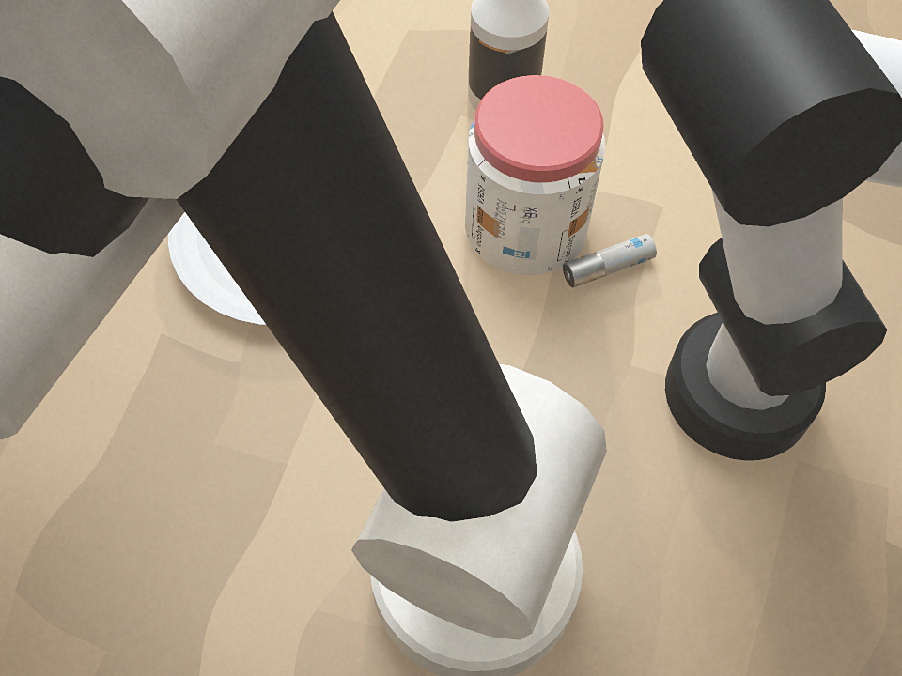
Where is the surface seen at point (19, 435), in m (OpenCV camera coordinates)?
(-0.274, 0.062, 0.634)

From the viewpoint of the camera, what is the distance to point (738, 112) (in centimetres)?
35.6

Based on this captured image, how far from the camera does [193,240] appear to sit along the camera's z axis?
70.0 centimetres

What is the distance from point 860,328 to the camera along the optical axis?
51.8 centimetres

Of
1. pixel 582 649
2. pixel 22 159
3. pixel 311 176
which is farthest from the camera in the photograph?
pixel 582 649

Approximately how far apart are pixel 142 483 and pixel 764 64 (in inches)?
17.45

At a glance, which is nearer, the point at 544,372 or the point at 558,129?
the point at 558,129

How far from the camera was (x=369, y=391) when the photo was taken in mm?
359

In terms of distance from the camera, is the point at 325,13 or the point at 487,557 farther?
the point at 487,557

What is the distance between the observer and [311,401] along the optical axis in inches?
25.55

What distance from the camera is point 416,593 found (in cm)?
48.0

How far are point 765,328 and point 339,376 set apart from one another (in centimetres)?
27.0

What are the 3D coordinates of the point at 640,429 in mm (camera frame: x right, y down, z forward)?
(122, 59, 642)

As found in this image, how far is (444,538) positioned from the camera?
426 mm

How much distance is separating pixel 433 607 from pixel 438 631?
0.188ft

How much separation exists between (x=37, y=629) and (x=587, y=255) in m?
0.419

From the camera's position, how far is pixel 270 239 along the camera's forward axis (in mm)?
301
